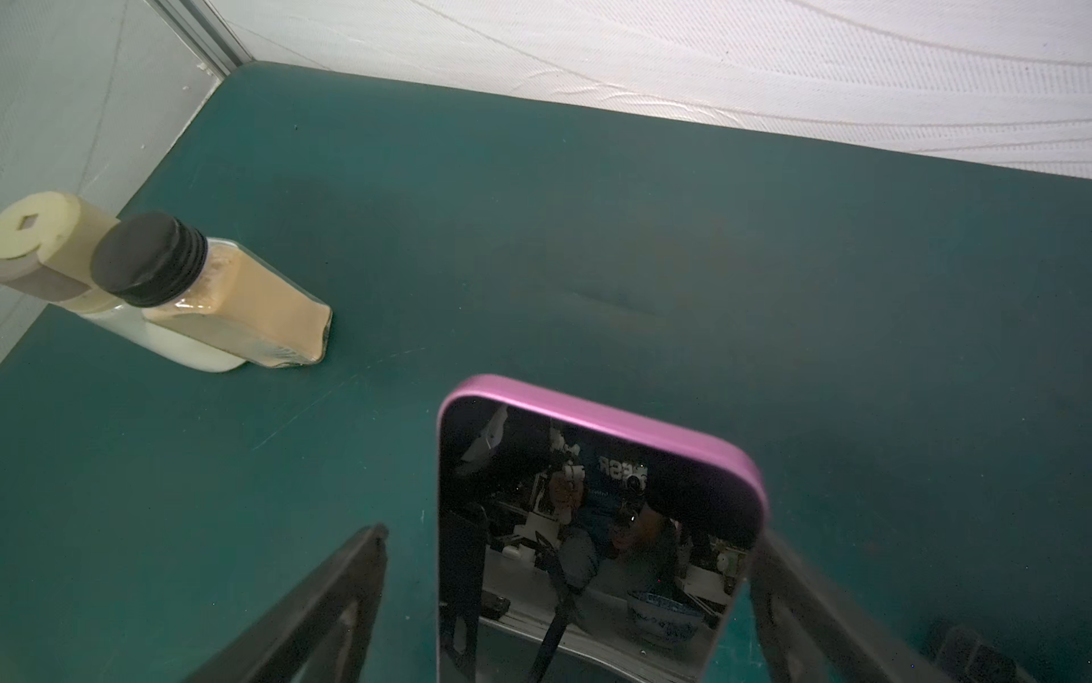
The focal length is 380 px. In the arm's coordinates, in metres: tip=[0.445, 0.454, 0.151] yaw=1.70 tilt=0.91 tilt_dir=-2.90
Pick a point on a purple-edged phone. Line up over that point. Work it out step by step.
Purple-edged phone: at (604, 513)
Spot straight below the gripper: (562, 548)
Error right in the picture ~ 0.011 m
Error up in the picture ~ 0.007 m
Picture right, in the arm's axes = (cos(yaw), sin(yaw)) = (cos(1.70), sin(1.70)) = (-0.129, 0.992)
Picture up, in the arm's axes = (-sin(yaw), cos(yaw)) = (-0.992, -0.129)
Move = error right * picture right + error up * picture up = 0.011 * (-0.129, 0.992) + 0.007 * (-0.992, -0.129) = (-0.008, 0.010) m
New position = tip + move = (0.445, 0.454) + (-0.008, 0.010) = (0.437, 0.464) m
Length of the move = sqrt((-0.008)**2 + 0.010**2) = 0.013 m
Lined up already (within 0.02 m)? 0.013 < 0.02, so yes
